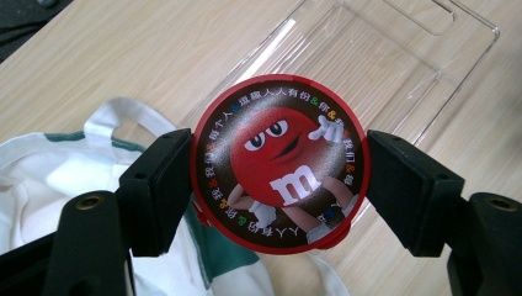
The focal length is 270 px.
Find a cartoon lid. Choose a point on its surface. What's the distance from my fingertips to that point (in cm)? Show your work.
Where the fingertips would meet: pixel (284, 152), depth ≈ 11.2 cm
Cartoon lid: pixel (280, 157), depth ≈ 8.3 cm
Ahead = object depth − fingertip depth = 8.3 − 11.2 = -2.9 cm
Right of the fingertips ≈ -0.4 cm
Down from the fingertips ≈ 0.1 cm
Total distance = √(ahead² + right² + down²) = √((-2.9)² + (-0.4)² + 0.1²) = 2.9 cm
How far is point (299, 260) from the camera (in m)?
0.274
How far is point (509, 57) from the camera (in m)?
0.313
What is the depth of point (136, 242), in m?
0.071
